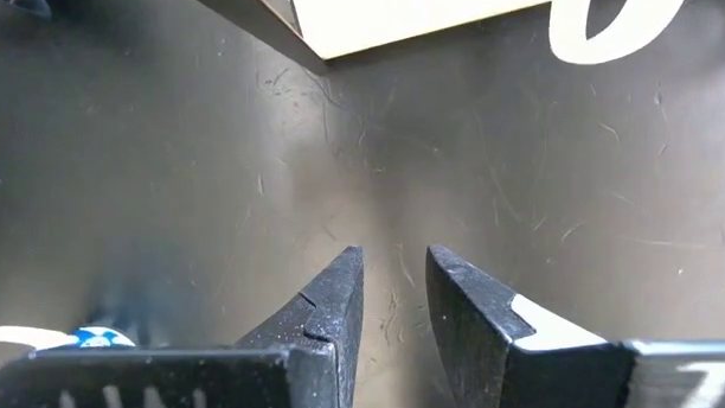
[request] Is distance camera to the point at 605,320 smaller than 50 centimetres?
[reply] Yes
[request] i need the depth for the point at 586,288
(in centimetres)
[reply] 27 centimetres
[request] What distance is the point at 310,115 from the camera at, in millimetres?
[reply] 247 millimetres
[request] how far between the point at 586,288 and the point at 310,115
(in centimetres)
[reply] 23 centimetres
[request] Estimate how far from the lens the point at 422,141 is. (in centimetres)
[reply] 25 centimetres
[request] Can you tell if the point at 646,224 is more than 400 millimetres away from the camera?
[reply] No
